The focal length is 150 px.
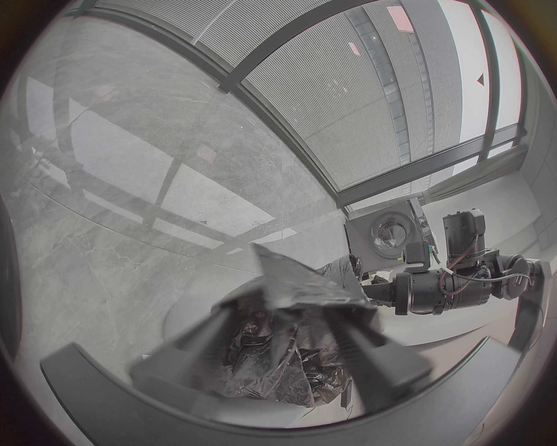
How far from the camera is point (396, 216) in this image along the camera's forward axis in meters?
1.235

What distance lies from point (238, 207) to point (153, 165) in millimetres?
286

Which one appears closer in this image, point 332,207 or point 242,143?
point 242,143

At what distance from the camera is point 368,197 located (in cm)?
141.6

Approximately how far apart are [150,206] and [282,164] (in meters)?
0.734

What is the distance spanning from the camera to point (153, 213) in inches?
11.05

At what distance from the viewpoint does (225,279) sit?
378mm

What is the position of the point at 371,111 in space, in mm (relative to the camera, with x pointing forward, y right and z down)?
(802, 661, -793)

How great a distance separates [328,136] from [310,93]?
1.200 ft

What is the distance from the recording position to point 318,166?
126.7 cm

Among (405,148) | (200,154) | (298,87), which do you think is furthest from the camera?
(405,148)

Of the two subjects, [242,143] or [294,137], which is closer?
[242,143]

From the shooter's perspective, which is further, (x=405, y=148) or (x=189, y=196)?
(x=405, y=148)

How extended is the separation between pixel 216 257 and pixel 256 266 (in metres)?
0.146

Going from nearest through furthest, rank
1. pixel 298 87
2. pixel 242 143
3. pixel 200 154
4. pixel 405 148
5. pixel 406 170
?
1. pixel 200 154
2. pixel 242 143
3. pixel 298 87
4. pixel 405 148
5. pixel 406 170

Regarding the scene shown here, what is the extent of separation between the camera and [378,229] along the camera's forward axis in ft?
4.363

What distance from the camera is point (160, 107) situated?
0.331m

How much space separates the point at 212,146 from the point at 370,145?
48.16 inches

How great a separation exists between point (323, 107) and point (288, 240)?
0.905 meters

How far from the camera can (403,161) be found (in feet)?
3.773

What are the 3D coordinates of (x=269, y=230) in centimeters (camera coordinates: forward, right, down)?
(58.6, -3.2, 2.7)

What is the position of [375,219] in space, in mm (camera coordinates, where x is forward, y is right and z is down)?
(1379, 1003, -49)

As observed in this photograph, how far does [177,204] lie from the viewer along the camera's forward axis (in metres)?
0.334
